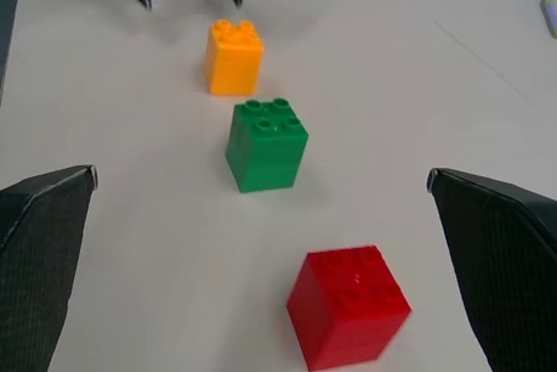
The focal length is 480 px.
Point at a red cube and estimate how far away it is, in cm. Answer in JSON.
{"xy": [346, 305], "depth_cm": 16.3}
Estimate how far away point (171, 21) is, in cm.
38.3
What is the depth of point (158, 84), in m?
0.316
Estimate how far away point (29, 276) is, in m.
0.069
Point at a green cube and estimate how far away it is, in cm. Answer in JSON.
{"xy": [266, 141], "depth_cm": 23.2}
